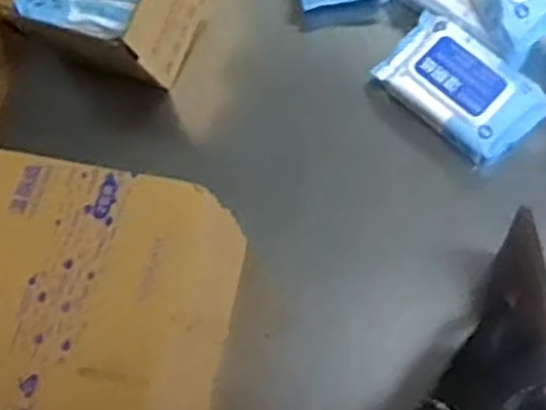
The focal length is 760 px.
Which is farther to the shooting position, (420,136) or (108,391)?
(420,136)

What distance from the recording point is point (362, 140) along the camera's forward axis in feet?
2.909

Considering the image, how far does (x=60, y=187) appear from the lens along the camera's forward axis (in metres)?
0.620

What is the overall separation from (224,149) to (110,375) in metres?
0.442

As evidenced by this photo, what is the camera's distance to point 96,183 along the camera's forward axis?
0.617 metres

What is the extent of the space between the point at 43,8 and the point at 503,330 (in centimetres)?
56.2

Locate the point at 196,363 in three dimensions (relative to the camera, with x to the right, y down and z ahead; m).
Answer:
(-0.068, 0.144, 0.732)

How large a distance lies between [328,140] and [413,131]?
0.349 feet

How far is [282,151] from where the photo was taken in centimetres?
93.6

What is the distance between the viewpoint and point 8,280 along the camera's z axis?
0.609m

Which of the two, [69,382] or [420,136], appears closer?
[69,382]

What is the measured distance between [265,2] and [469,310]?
44.5cm

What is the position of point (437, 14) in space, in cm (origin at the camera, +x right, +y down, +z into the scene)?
(19.0, -22.1, 85.8)

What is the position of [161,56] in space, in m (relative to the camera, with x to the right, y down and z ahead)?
(-0.122, -0.164, 0.854)

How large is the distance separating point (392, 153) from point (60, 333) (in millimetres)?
425

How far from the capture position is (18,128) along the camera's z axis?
1.070 metres

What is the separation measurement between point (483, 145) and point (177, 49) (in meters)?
0.363

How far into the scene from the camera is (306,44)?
91.8 centimetres

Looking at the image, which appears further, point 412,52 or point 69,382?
point 412,52

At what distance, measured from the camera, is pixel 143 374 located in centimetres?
59.3

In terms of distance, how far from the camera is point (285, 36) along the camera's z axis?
0.928m
